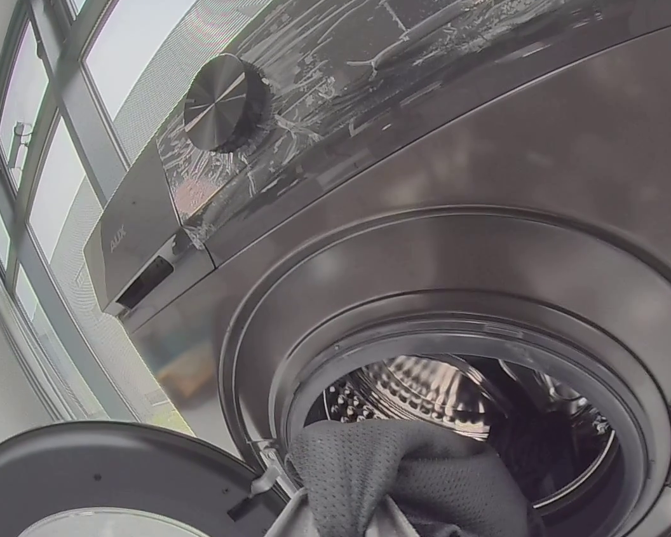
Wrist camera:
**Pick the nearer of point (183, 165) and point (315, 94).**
Point (315, 94) sits closer.

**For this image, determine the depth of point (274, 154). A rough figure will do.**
Roughly 18 centimetres from the viewpoint.

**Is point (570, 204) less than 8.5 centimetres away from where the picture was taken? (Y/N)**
N

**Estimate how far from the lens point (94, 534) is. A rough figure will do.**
Maybe 20 centimetres.

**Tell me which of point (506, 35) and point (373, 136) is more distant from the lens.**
Point (373, 136) is farther.

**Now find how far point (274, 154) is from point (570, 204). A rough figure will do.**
Roughly 16 centimetres.

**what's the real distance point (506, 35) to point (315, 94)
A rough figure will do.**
Just about 9 centimetres.

